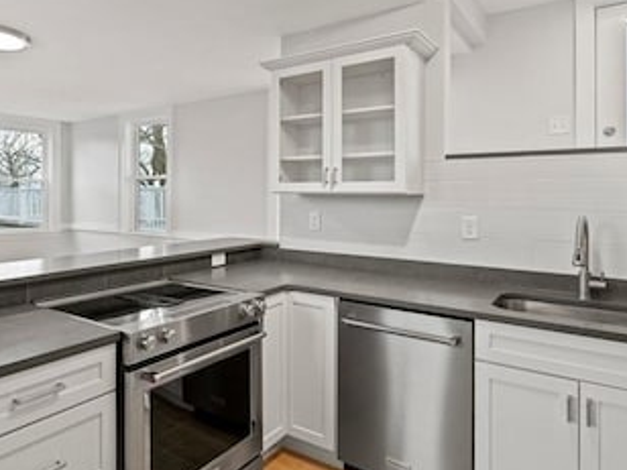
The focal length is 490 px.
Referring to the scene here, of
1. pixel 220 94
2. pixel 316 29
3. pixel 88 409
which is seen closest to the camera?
pixel 88 409

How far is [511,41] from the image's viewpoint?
347cm

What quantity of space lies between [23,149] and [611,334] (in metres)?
6.71

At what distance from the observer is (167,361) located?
170cm

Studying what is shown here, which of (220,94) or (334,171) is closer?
(334,171)

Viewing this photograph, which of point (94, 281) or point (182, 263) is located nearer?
point (94, 281)

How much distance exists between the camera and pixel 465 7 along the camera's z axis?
3.04m

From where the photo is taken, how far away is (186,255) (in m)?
2.56

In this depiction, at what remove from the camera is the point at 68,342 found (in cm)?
143

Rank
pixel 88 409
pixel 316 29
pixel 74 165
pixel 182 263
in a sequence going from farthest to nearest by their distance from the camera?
pixel 74 165 → pixel 316 29 → pixel 182 263 → pixel 88 409

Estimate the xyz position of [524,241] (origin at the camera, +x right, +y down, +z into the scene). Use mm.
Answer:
(978, 10, 2568)

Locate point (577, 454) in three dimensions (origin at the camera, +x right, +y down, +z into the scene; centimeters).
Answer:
(88, 74, 193)

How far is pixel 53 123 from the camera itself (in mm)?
6342

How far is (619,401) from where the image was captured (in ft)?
6.05

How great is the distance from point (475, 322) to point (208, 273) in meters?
1.37

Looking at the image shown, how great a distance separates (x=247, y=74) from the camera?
425 centimetres

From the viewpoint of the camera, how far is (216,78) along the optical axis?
4.33m

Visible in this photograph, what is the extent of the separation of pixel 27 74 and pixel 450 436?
414 centimetres

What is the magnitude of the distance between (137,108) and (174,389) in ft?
15.5

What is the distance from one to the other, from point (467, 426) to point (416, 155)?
130 centimetres

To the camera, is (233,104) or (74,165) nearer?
(233,104)

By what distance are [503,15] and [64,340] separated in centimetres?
341

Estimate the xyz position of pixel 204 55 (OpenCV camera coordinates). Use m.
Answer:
(-0.86, -1.39, 3.62)
